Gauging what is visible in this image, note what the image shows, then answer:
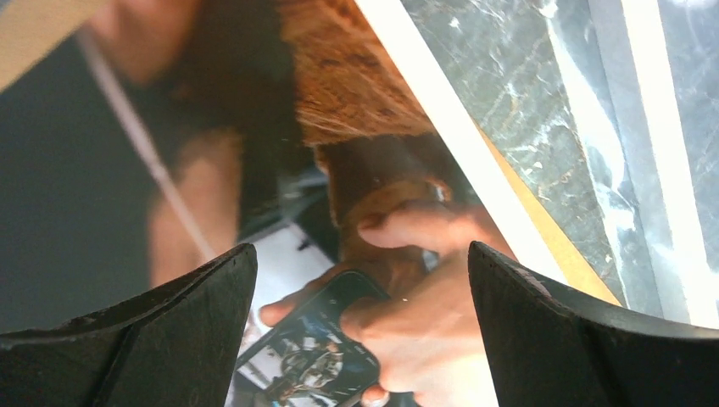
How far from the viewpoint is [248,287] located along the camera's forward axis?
0.137 m

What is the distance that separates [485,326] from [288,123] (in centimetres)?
12.3

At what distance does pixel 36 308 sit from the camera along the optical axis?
19.4 centimetres

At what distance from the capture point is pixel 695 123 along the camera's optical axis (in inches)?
7.55

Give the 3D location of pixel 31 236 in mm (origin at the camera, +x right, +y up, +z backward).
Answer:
(-168, -16, -182)

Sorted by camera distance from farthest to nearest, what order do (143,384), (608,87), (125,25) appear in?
(608,87)
(125,25)
(143,384)

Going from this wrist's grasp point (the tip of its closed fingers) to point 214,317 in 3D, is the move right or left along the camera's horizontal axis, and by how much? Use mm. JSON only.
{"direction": "left", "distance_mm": 42}

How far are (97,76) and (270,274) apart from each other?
12.3 cm

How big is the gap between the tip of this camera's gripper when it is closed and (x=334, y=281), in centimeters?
5.8

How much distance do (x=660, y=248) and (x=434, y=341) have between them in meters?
0.143

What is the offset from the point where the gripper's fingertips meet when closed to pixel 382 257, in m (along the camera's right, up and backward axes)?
(0.011, -0.010, -0.048)

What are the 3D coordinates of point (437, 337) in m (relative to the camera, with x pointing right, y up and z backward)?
(0.042, -0.078, -0.213)

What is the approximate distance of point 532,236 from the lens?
19.9 centimetres

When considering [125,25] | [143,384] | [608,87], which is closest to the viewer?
[143,384]

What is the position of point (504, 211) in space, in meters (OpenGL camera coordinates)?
(0.074, -0.004, -0.194)

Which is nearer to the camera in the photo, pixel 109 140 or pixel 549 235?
pixel 109 140

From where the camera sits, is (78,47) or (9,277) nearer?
(78,47)

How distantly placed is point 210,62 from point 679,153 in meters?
0.245

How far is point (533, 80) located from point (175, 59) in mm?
170

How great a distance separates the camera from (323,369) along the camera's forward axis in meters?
0.215

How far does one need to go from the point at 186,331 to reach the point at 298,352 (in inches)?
5.25

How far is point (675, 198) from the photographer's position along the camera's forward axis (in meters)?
0.203

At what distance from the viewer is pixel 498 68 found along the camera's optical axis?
7.00 inches

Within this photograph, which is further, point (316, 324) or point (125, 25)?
point (316, 324)

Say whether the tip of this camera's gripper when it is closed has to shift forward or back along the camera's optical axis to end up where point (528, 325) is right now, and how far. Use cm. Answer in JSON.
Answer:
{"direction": "back", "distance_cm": 5.6}

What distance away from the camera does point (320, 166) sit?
0.182 metres

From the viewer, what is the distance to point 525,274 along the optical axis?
0.105m
